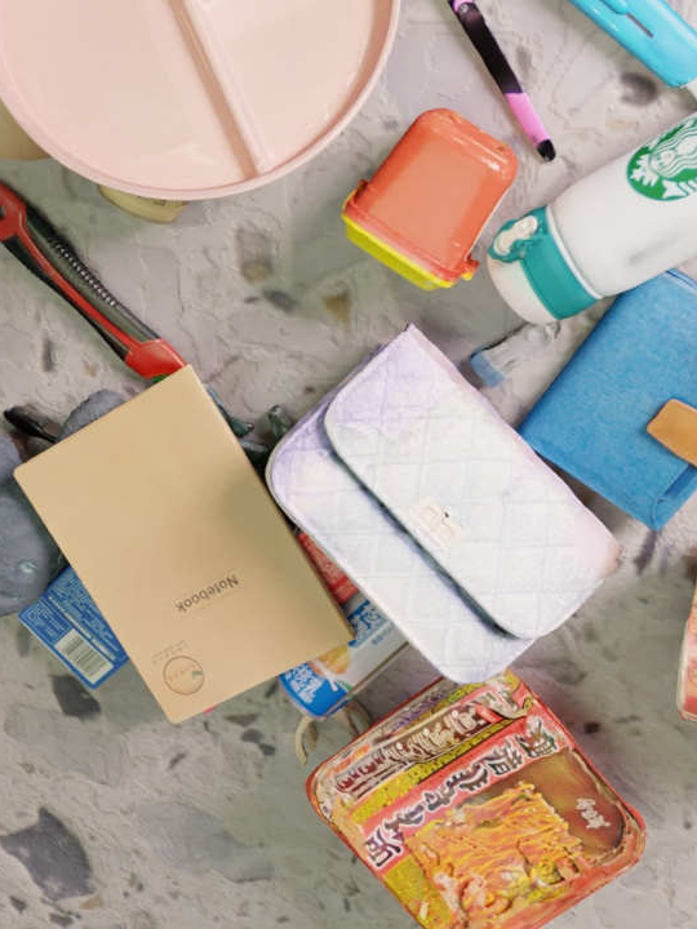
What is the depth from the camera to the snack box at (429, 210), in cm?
65.4
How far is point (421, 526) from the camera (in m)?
0.67
